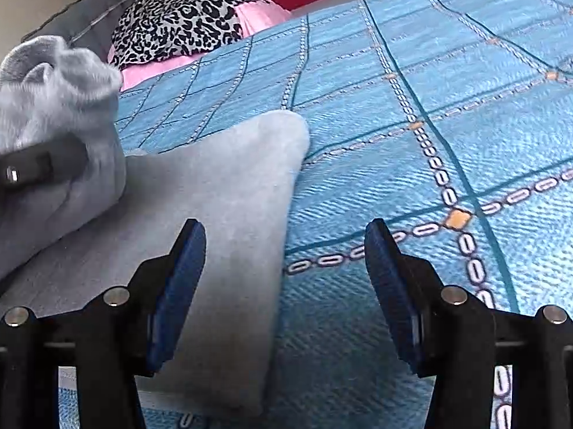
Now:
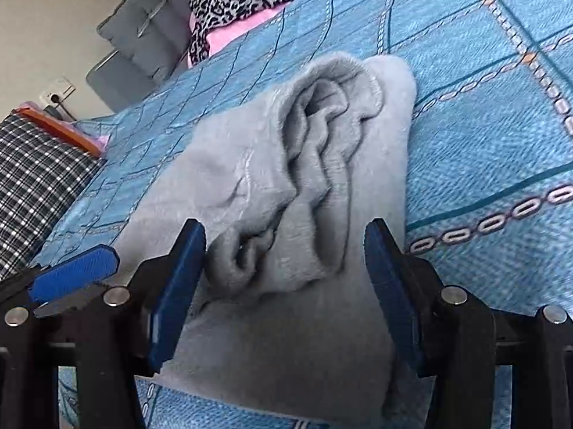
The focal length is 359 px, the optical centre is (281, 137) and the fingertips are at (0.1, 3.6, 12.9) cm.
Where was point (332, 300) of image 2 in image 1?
[218, 303]
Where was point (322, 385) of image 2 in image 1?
[212, 378]
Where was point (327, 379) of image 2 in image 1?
[217, 373]
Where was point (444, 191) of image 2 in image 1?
[322, 225]
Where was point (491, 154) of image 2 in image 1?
[367, 197]
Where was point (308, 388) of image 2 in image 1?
[202, 381]
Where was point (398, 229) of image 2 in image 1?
[279, 252]
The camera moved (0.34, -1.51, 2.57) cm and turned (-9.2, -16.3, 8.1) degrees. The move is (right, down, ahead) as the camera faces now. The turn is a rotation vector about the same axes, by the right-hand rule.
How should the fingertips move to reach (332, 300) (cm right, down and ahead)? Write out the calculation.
Same point in image 1: (218, 303)
Lens distortion: large, but it has little effect on this depth
With the camera's turn undone = (218, 303) rotated by (9.2, 16.3, -8.1) degrees = (340, 237)
Disparity in y = 237 − 300 = -63 px
Pixels from centre = 237 − 137 = 100 px
Depth = (focal length × move down − pixels from centre × move ahead) / disparity = (359 × (-1.51) − 100 × 2.57) / (-63) = (-542.09 − 257) / (-63) = -799.09 / (-63) = 12.7 cm
Right of the camera ≈ 2.0 cm
Down from the camera ≈ 6.3 cm
Offset = (right, down, depth) − fingertips = (2.0, 6.3, 12.7) − (0.1, 3.6, 12.9) = (1.9, 2.7, -0.2) cm
Would closing now pinch that exact spot? no
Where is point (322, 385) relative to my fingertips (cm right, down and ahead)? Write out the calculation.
Same point in image 1: (212, 378)
Lens distortion: large, but it has little effect on this depth
With the camera's turn undone = (212, 378) rotated by (9.2, 16.3, -8.1) degrees = (344, 301)
Disparity in y = 301 − 385 = -84 px
Pixels from centre = 301 − 137 = 164 px
Depth = (focal length × move down − pixels from centre × move ahead) / disparity = (359 × (-1.51) − 164 × 2.57) / (-84) = (-542.09 − 421.48) / (-84) = -963.57 / (-84) = 11.5 cm
Right of the camera ≈ 1.6 cm
Down from the camera ≈ 9.7 cm
Offset = (right, down, depth) − fingertips = (1.6, 9.7, 11.5) − (0.1, 3.6, 12.9) = (1.5, 6.1, -1.4) cm
Would closing now pinch that exact spot? no
